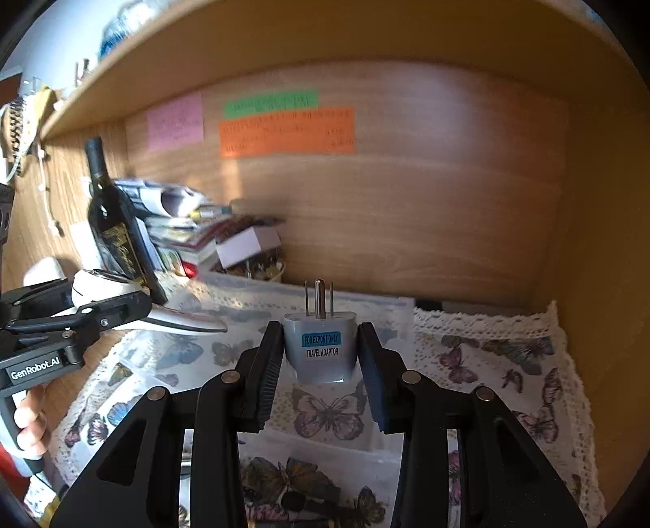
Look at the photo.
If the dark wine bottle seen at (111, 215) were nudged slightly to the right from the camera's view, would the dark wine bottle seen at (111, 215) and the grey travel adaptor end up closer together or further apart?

Closer together.

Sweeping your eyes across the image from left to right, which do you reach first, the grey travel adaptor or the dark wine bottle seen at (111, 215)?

The dark wine bottle.

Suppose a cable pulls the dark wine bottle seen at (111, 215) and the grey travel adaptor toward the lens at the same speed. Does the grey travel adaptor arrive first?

Yes.

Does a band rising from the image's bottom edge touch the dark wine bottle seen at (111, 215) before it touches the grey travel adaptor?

No.

